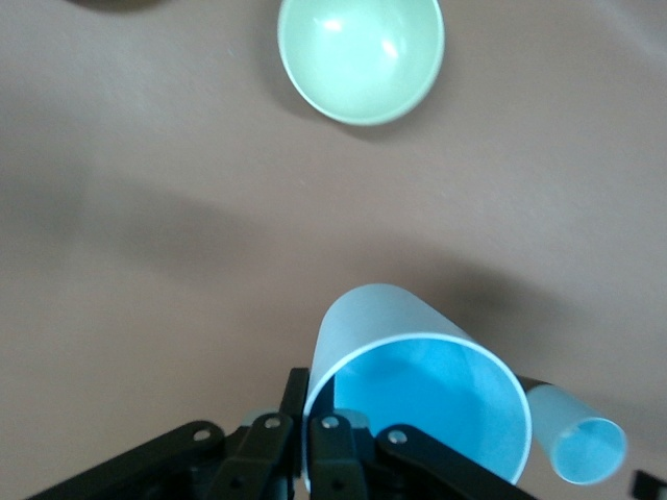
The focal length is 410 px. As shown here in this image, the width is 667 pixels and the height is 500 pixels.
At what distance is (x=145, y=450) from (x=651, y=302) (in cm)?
55.0

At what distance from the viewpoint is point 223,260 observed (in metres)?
0.416

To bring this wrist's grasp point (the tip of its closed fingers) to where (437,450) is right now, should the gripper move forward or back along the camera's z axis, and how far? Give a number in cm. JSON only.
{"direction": "back", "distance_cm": 6.0}

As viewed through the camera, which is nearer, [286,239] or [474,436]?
[474,436]

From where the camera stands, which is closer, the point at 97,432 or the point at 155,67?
the point at 155,67

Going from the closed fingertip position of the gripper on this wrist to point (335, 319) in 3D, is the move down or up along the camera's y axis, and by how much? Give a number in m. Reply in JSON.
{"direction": "up", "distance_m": 0.034}

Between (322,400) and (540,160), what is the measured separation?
38.6cm

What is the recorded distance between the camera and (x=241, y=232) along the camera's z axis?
1.351ft

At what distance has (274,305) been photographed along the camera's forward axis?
0.431 m

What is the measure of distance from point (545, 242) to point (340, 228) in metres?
0.225

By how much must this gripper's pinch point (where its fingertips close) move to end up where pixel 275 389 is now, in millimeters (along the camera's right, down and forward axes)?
(-58, 89, 288)

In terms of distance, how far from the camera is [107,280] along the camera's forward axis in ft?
1.351

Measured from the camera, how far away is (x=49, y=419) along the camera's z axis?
0.440 meters

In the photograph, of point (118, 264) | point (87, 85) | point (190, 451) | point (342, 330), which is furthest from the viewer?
point (118, 264)

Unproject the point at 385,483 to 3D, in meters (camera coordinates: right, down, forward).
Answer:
(0.013, 0.062, 0.109)

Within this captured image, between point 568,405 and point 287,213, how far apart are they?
35.6 cm

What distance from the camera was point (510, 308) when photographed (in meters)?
0.452

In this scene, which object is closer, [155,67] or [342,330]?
[342,330]

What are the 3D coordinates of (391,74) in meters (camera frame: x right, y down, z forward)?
(0.050, -0.166, 0.370)

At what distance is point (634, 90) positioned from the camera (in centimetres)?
41.0

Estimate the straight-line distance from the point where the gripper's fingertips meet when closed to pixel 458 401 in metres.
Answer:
0.063

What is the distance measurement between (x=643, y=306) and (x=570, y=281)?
0.099 m

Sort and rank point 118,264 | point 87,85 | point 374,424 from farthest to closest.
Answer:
point 118,264 > point 87,85 > point 374,424

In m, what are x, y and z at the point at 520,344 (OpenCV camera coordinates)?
(0.212, 0.103, 0.463)

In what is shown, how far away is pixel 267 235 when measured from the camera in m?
0.414

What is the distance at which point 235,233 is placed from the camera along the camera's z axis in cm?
41.1

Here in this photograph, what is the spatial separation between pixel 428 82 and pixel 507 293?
0.800 feet
